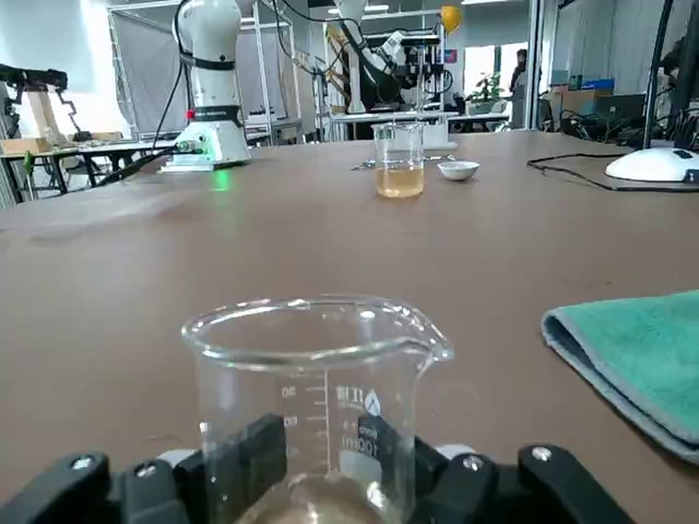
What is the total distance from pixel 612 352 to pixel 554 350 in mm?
29

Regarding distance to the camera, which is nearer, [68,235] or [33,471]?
[33,471]

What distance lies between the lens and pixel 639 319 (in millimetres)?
215

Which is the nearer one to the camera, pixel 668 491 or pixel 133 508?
pixel 133 508

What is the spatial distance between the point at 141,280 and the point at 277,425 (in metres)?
0.293

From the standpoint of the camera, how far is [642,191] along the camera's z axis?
1.807ft

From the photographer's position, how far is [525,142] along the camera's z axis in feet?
3.993

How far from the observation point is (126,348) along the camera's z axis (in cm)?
25.0

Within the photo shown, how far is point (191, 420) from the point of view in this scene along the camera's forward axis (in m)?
0.186

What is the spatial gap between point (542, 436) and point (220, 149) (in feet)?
3.466

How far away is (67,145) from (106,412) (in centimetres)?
350.8

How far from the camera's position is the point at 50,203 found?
29.70 inches

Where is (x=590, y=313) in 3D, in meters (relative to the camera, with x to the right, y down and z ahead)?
(0.126, 0.026, 0.221)

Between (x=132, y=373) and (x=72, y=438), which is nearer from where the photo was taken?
(x=72, y=438)

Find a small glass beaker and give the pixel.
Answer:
(317, 370)

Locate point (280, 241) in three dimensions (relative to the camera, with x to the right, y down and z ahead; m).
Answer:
(-0.073, -0.023, 0.439)

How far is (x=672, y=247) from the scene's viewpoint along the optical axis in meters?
0.354

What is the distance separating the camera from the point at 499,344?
9.03 inches
